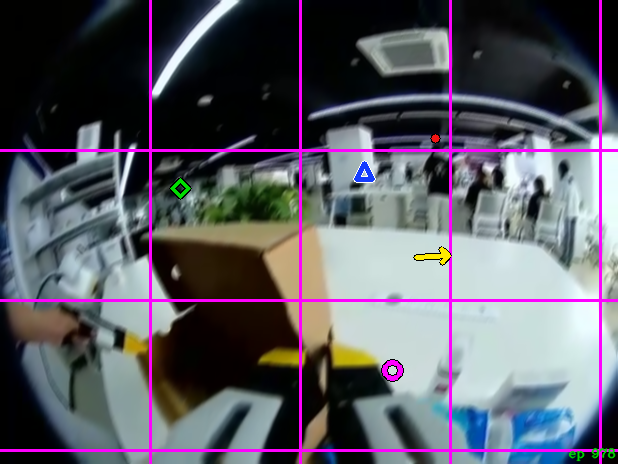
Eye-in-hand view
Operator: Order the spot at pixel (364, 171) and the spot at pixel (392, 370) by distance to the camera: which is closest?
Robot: The spot at pixel (392, 370)
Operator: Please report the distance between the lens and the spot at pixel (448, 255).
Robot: Approximately 59.8 centimetres
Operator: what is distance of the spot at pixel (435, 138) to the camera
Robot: Approximately 486.4 centimetres
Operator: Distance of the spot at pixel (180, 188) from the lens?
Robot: Approximately 537.2 centimetres
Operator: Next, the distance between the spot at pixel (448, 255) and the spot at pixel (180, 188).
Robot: Approximately 719.0 centimetres
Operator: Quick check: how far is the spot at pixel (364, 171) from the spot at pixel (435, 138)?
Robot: Approximately 275.2 centimetres
